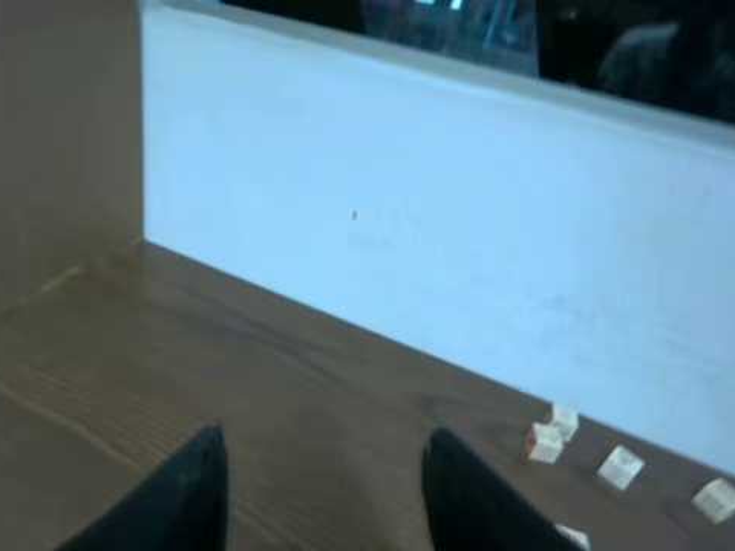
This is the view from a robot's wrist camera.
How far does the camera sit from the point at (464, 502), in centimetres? Roughly 6.9 centimetres.
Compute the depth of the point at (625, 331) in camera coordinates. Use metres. Roughly 0.605 metres.
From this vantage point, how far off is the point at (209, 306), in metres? Roughly 0.691 metres.
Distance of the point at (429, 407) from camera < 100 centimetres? Yes.
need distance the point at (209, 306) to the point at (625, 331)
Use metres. Roughly 0.534 metres.
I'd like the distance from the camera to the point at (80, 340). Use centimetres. Roughly 58.1 centimetres.
